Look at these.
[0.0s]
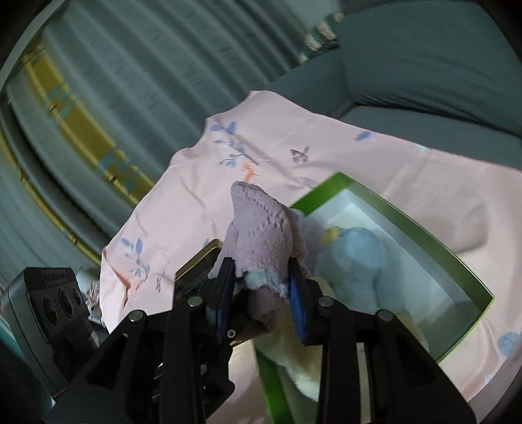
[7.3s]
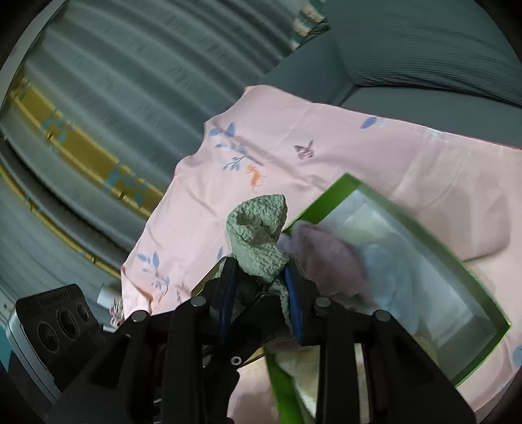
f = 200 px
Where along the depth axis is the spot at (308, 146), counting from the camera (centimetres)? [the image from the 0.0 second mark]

50.5 cm.

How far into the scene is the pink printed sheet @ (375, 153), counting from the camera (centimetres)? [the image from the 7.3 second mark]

33.0 cm.

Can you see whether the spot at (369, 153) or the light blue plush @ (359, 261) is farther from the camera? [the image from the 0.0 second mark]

The spot at (369, 153).

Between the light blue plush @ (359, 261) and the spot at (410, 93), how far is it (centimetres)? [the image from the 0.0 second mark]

49.8 cm.

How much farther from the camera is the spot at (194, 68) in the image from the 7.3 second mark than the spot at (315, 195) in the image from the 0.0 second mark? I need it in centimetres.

51.2 cm.

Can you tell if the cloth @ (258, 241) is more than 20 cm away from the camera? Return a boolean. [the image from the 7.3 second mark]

False

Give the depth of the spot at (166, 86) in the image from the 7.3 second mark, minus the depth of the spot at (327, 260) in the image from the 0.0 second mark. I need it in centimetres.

63.0 cm.

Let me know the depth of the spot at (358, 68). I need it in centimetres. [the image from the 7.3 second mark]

43.6 cm.

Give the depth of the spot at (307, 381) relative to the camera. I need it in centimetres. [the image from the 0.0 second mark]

11.2 cm.

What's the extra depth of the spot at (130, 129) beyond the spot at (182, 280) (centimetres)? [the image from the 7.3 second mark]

21.6 cm.

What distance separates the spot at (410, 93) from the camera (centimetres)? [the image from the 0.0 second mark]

34.3 cm.

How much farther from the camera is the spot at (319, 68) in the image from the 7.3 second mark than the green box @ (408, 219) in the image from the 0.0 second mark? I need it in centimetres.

37.7 cm.

